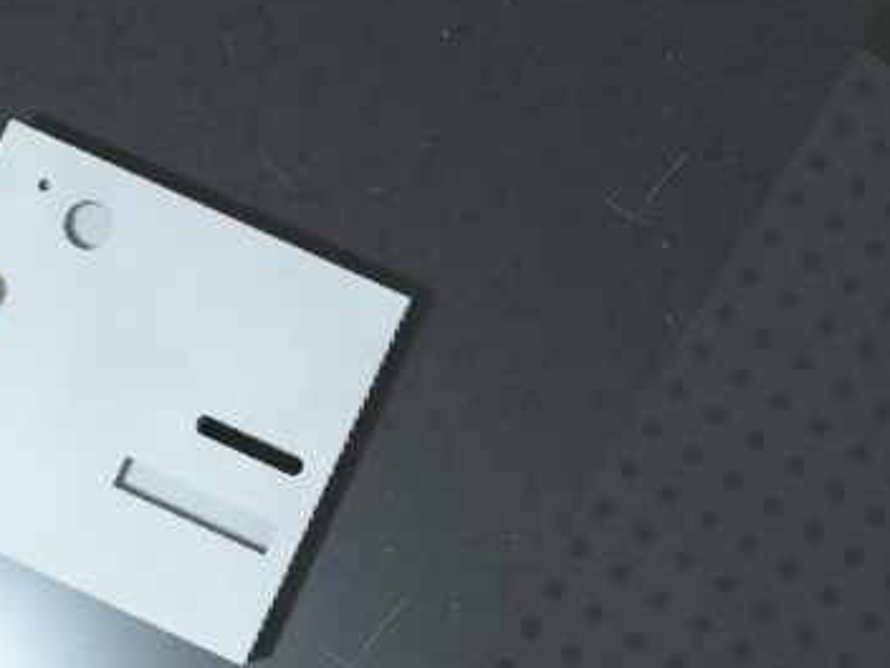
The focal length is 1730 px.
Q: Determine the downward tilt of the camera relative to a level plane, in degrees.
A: 82
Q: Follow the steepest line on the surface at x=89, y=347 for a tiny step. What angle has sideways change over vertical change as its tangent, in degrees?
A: 90
